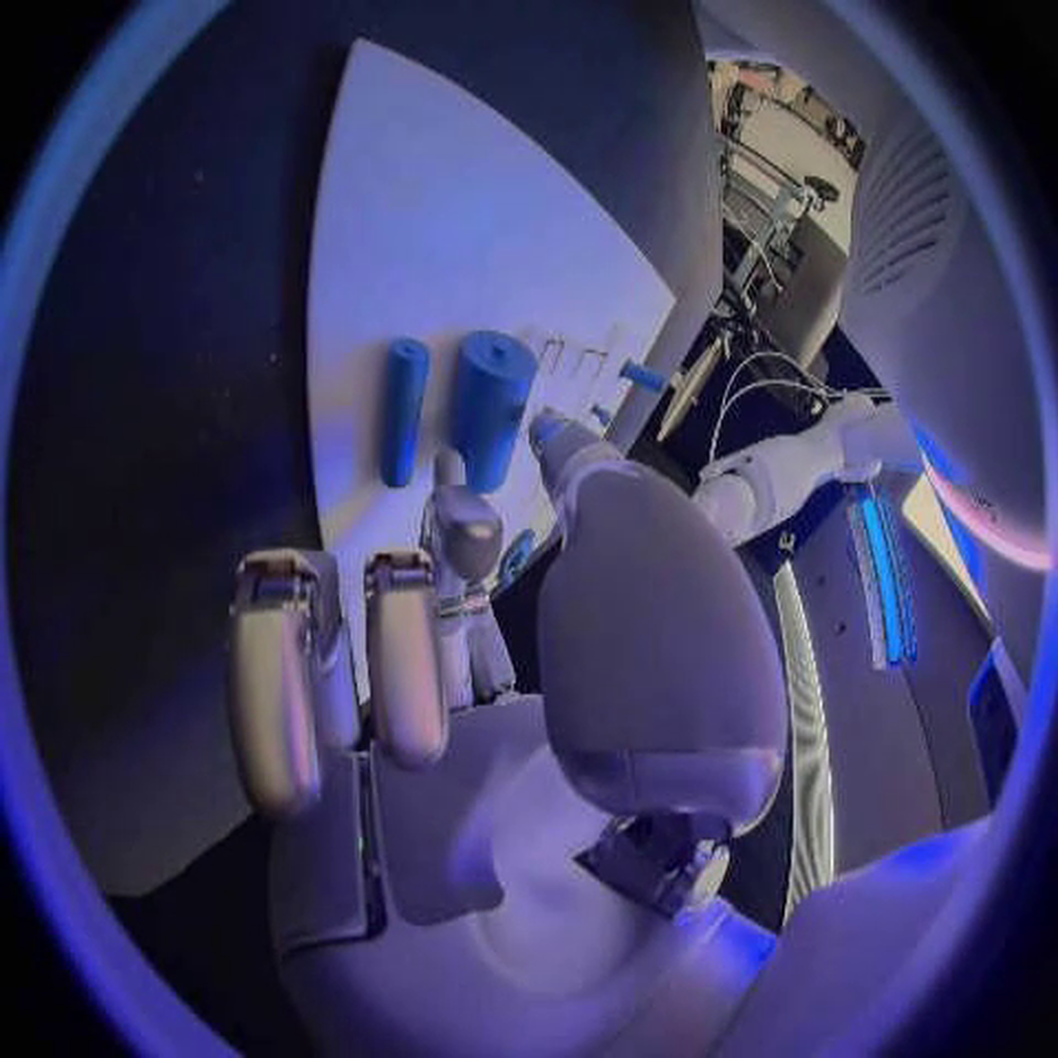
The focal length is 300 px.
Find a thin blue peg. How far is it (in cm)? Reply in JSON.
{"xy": [404, 408], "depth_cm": 10.0}
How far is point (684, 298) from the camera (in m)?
0.327
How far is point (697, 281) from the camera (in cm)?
32.7
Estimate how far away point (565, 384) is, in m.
0.202
